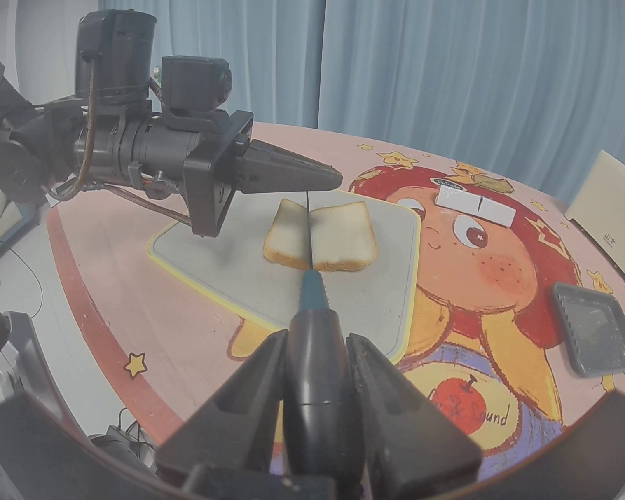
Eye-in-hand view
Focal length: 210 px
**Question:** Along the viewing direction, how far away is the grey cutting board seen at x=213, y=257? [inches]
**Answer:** The grey cutting board seen at x=213, y=257 has a depth from the camera of 7.5 inches.

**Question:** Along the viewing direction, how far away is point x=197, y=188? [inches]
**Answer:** Point x=197, y=188 has a depth from the camera of 3.9 inches.

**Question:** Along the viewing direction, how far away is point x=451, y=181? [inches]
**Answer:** Point x=451, y=181 has a depth from the camera of 12.9 inches.

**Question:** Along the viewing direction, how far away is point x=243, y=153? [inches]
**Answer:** Point x=243, y=153 has a depth from the camera of 5.1 inches.

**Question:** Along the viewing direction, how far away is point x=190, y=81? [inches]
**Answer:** Point x=190, y=81 has a depth from the camera of 3.5 inches.

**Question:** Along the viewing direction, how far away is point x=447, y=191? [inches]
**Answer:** Point x=447, y=191 has a depth from the camera of 10.0 inches.

